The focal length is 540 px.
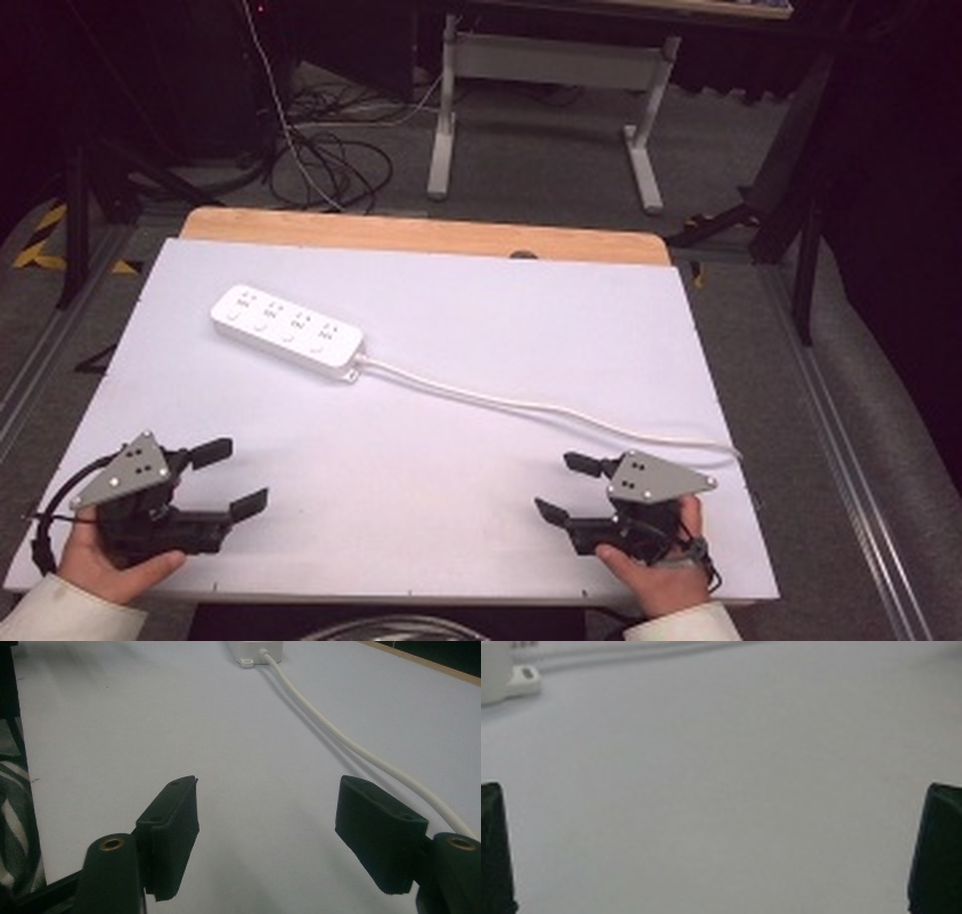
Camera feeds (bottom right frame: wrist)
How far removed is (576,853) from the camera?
0.183 metres

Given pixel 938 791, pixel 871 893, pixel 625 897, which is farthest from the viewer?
pixel 871 893

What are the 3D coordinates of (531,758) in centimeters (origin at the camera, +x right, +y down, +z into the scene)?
(-7.9, -0.8, 21.9)

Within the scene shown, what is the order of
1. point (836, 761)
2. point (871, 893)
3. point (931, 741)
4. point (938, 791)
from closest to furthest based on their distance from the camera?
point (938, 791)
point (871, 893)
point (836, 761)
point (931, 741)

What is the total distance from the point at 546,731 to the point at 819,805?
0.124m

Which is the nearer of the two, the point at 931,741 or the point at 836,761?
the point at 836,761

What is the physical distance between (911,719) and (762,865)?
6.37 inches

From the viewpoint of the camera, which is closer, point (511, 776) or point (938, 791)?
point (938, 791)

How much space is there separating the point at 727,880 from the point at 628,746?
85 mm

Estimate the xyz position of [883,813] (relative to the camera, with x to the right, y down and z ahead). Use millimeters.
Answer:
(69, 16, 238)

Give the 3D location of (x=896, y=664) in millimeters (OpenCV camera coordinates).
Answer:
(113, -73, 373)

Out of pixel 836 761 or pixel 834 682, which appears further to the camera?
pixel 834 682

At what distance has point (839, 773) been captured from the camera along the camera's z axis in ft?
0.840

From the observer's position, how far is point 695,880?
0.184 m

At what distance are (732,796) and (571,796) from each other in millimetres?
66

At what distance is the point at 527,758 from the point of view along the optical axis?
219 millimetres

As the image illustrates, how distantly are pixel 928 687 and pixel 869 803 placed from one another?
0.481 feet

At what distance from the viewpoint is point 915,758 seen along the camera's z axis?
0.922 feet

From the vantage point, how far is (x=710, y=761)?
243 millimetres

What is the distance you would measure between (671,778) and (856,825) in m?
0.079

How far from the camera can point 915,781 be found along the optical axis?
0.264m

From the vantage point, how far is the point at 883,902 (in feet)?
0.635

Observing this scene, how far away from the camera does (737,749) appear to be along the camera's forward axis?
0.839 feet
